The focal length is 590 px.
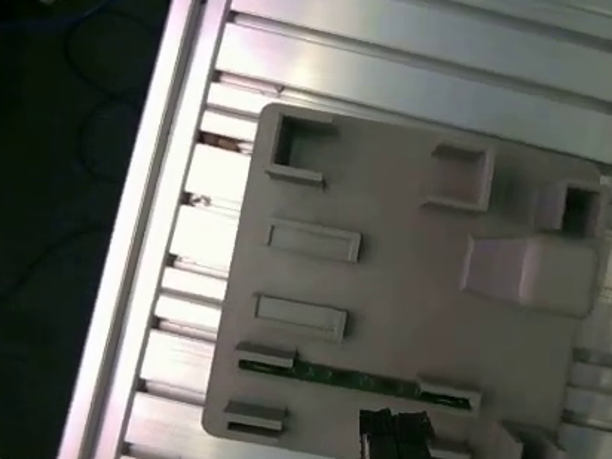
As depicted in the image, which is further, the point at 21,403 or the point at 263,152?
the point at 21,403

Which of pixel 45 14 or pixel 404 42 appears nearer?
pixel 404 42

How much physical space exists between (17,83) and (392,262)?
3.740ft

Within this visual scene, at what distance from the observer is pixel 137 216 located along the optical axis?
0.377m

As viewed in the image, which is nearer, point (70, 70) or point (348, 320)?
point (348, 320)

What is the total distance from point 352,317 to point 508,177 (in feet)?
0.426

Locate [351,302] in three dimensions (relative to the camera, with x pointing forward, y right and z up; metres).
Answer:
(0.360, 0.028, -0.044)

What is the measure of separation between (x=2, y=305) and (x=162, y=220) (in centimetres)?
102.4

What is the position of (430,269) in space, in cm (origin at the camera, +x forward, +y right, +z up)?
(35.8, 7.7, -2.5)

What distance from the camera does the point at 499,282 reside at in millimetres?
262

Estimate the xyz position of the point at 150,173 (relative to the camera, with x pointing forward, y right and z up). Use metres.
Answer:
(0.378, -0.097, 0.036)

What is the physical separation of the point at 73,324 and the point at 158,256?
0.950 m

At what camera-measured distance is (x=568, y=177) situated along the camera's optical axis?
354 mm

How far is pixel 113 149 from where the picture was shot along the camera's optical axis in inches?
48.46

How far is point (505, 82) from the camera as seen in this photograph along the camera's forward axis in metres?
0.367

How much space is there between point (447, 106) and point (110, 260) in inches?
9.17

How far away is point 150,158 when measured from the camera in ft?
1.236

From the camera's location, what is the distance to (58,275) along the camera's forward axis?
4.051 ft

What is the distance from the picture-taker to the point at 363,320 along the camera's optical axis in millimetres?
359

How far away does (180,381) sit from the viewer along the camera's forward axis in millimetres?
375

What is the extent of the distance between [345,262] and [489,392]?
0.120 m
